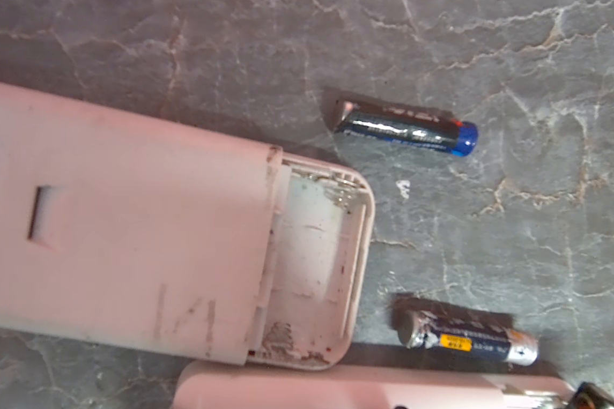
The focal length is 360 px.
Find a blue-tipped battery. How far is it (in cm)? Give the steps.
Pixel: (389, 123)
Opposite edges: (338, 113), (476, 140)
Size in the image = sqrt((476 - 338)^2 + (140 - 113)^2) = 141 px
True size ≈ 4.2 cm
Distance = focal length * true size / size in the image = 360 * 4.2 / 141 = 10.7 cm
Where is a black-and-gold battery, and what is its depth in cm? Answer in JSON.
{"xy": [592, 408], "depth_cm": 10.6}
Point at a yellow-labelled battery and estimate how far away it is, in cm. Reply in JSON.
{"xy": [460, 343], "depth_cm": 10.7}
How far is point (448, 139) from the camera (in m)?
0.106
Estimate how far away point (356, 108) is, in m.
0.101
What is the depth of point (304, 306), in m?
0.104
